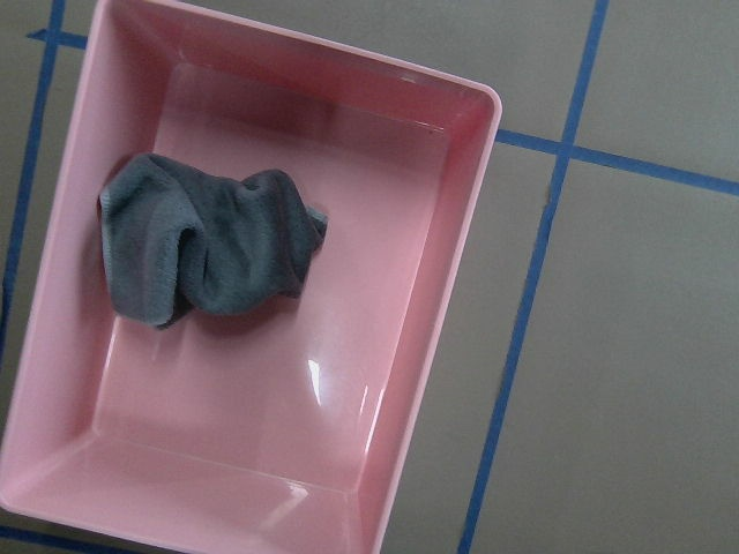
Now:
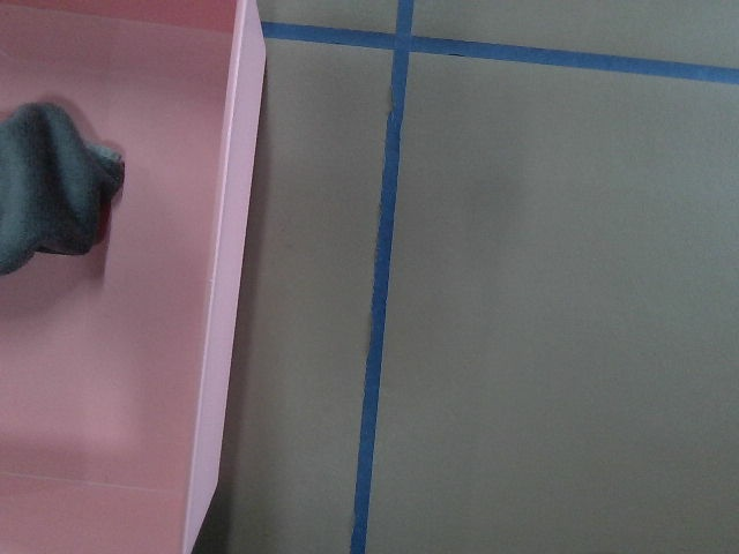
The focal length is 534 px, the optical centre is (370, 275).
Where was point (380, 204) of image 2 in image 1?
[526, 280]
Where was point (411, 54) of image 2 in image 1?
[571, 161]
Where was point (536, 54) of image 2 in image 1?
[673, 174]
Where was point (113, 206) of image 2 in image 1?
[313, 256]
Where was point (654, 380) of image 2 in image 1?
[722, 448]
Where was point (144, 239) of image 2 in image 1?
[333, 285]
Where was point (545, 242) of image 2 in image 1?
[654, 328]
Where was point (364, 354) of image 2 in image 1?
[494, 398]
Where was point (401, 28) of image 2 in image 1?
[566, 138]
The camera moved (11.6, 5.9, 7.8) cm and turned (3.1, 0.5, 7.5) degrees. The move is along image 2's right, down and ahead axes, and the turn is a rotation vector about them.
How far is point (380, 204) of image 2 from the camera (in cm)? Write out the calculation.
In image 1: (526, 280)
Lens distortion: small
Corrected for the turn = (526, 280) rotated by (-3.1, -0.5, -7.5) degrees = (522, 289)
Disparity in x = 522 - 380 = 142 px
Pixels from centre = 522 - 370 = 152 px
Depth = (focal length · move right - pixels from centre · move ahead) / disparity = (534 · 11.6 - 152 · 7.8) / 142 = (6194.4 - 1185.6) / 142 = 5008.8 / 142 = 35.3 cm
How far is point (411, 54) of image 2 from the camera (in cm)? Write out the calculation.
In image 1: (571, 161)
Lens distortion: small
Corrected for the turn = (571, 161) rotated by (-3.1, -0.5, -7.5) degrees = (549, 167)
Disparity in x = 549 - 411 = 138 px
Pixels from centre = 549 - 370 = 179 px
Depth = (focal length · move right - pixels from centre · move ahead) / disparity = (534 · 11.6 - 179 · 7.8) / 138 = (6194.4 - 1396.2) / 138 = 4798.2 / 138 = 34.8 cm
